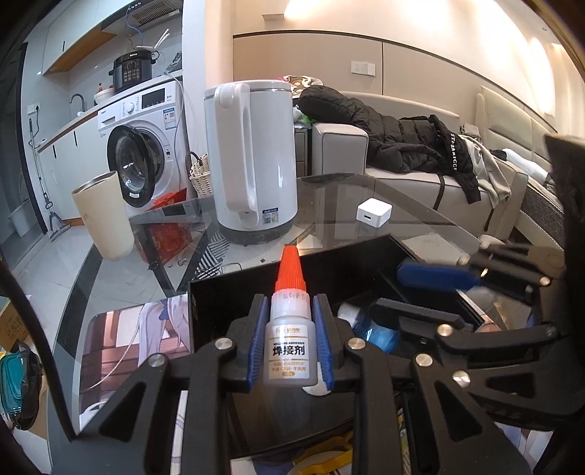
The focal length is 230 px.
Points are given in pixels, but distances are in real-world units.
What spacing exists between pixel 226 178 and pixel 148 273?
0.549 feet

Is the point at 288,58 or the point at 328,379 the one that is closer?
the point at 328,379

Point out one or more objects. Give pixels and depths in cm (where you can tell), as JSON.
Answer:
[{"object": "black box", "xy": [256, 289]}, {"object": "glue bottle", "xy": [290, 347], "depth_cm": 9.5}]

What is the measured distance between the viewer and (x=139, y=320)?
0.19 meters

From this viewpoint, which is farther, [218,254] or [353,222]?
[353,222]

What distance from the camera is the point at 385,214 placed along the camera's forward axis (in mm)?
345

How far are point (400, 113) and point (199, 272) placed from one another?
1.56 metres

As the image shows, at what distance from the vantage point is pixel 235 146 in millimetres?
222

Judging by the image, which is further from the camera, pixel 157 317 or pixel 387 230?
pixel 387 230

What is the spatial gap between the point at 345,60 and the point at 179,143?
46.52 inches

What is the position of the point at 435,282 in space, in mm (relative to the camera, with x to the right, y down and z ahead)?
(94, 26, 124)

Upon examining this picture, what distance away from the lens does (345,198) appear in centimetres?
43.8

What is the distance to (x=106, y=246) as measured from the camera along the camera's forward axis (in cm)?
25.7

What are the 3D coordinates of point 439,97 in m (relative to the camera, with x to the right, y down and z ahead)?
(1.113, -1.096, 1.149)

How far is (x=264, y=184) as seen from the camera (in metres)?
0.31

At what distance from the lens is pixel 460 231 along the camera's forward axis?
33.8cm

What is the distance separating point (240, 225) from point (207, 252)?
0.07m

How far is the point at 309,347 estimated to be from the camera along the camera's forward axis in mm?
97
